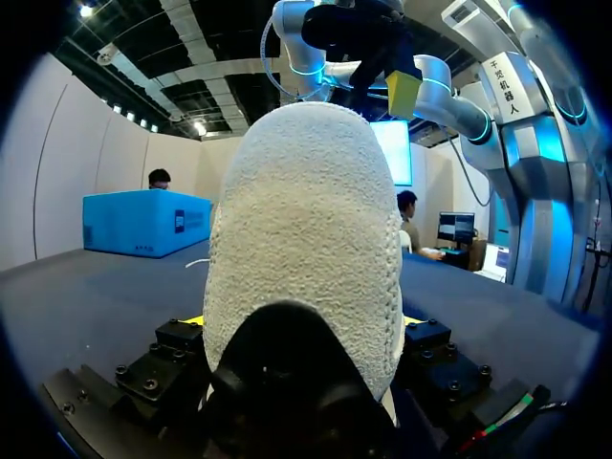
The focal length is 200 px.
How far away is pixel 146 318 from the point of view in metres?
0.129

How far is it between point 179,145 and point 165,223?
99.36 inches

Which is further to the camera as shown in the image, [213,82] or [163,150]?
[213,82]

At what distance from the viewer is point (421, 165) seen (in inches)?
86.71

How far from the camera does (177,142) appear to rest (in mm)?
2105

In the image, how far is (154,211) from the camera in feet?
1.062

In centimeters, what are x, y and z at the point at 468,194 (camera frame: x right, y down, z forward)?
(240.0, -58.1, 220.2)

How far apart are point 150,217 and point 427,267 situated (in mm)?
592

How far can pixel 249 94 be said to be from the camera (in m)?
4.156

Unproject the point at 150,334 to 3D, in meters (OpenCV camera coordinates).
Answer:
(-0.121, 0.079, 0.110)

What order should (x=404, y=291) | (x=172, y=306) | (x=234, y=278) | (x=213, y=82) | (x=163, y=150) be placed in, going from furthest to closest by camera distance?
(x=213, y=82) > (x=163, y=150) > (x=404, y=291) > (x=172, y=306) > (x=234, y=278)

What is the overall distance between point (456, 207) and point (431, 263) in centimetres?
287.8

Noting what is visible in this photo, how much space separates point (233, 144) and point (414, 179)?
235.9 cm

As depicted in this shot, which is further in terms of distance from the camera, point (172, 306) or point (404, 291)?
point (404, 291)

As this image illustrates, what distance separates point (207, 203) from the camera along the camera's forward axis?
642 mm

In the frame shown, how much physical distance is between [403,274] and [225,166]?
8.436ft

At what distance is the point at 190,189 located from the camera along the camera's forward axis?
2370 millimetres

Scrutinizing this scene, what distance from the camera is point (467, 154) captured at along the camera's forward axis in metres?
0.483

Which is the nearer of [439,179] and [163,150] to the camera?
[163,150]

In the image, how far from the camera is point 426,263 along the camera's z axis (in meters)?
0.410

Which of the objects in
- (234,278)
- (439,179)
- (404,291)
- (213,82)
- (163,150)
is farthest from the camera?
(213,82)

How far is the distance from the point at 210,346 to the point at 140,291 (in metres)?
0.209

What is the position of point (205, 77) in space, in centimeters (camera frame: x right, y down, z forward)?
(-234.0, -369.2, 326.8)
